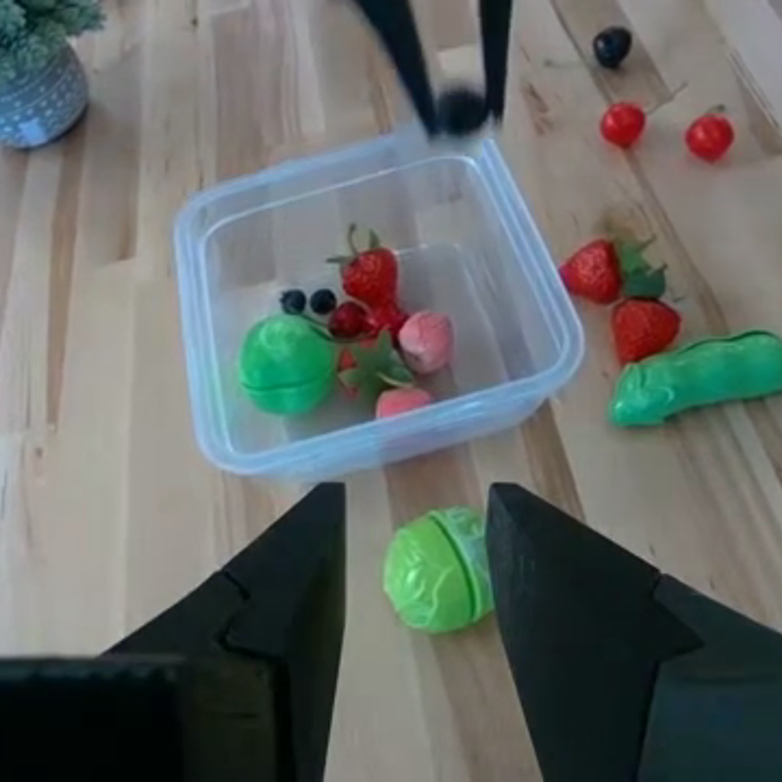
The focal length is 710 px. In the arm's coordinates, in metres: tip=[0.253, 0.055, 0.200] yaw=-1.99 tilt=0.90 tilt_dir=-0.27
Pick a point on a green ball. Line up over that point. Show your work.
Green ball: pixel (435, 557)
Spot straight below the gripper: (488, 709)
Offset right in the image ≈ -0.016 m
Offset up in the image ≈ 0.054 m
Image right, in the arm's axes = (cos(yaw), sin(yaw)) = (cos(-1.99), sin(-1.99)) = (-0.407, -0.913)
Image up, in the arm's axes = (-sin(yaw), cos(yaw)) = (0.913, -0.407)
Move = offset right × image right + offset up × image up = -0.016 × (-0.407, -0.913) + 0.054 × (0.913, -0.407) = (0.056, -0.007) m
Goal = tip + move = (0.253, 0.055) + (0.056, -0.007) = (0.309, 0.048) m
Length of the move = √(0.056² + (-0.007)²) = 0.056 m
Already lined up (within 0.02 m)? 0.056 ≥ 0.02, so no
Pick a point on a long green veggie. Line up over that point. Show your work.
Long green veggie: pixel (730, 368)
Spot straight below the gripper: (488, 709)
Offset right in the image ≈ 0.124 m
Offset up in the image ≈ 0.139 m
Image right, in the arm's axes = (cos(yaw), sin(yaw)) = (cos(-1.99), sin(-1.99)) = (-0.407, -0.913)
Image up, in the arm's axes = (-sin(yaw), cos(yaw)) = (0.913, -0.407)
Move = offset right × image right + offset up × image up = 0.124 × (-0.407, -0.913) + 0.139 × (0.913, -0.407) = (0.076, -0.170) m
Goal = tip + move = (0.253, 0.055) + (0.076, -0.170) = (0.329, -0.115) m
Length of the move = √(0.076² + (-0.170)²) = 0.186 m
Already lined up (within 0.02 m)? 0.186 ≥ 0.02, so no
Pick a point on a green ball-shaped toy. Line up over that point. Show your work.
Green ball-shaped toy: pixel (285, 355)
Spot straight below the gripper: (488, 709)
Offset right in the image ≈ -0.081 m
Offset up in the image ≈ 0.153 m
Image right, in the arm's axes = (cos(yaw), sin(yaw)) = (cos(-1.99), sin(-1.99)) = (-0.407, -0.913)
Image up, in the arm's axes = (-sin(yaw), cos(yaw)) = (0.913, -0.407)
Move = offset right × image right + offset up × image up = -0.081 × (-0.407, -0.913) + 0.153 × (0.913, -0.407) = (0.173, 0.012) m
Goal = tip + move = (0.253, 0.055) + (0.173, 0.012) = (0.426, 0.067) m
Length of the move = √(0.173² + 0.012²) = 0.173 m
Already lined up (within 0.02 m)? 0.173 ≥ 0.02, so no
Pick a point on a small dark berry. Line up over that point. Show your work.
Small dark berry: pixel (300, 296)
Spot straight below the gripper: (488, 709)
Offset right in the image ≈ -0.086 m
Offset up in the image ≈ 0.215 m
Image right, in the arm's axes = (cos(yaw), sin(yaw)) = (cos(-1.99), sin(-1.99)) = (-0.407, -0.913)
Image up, in the arm's axes = (-sin(yaw), cos(yaw)) = (0.913, -0.407)
Move = offset right × image right + offset up × image up = -0.086 × (-0.407, -0.913) + 0.215 × (0.913, -0.407) = (0.231, -0.009) m
Goal = tip + move = (0.253, 0.055) + (0.231, -0.009) = (0.484, 0.046) m
Length of the move = √(0.231² + (-0.009)²) = 0.231 m
Already lined up (within 0.02 m)? 0.231 ≥ 0.02, so no
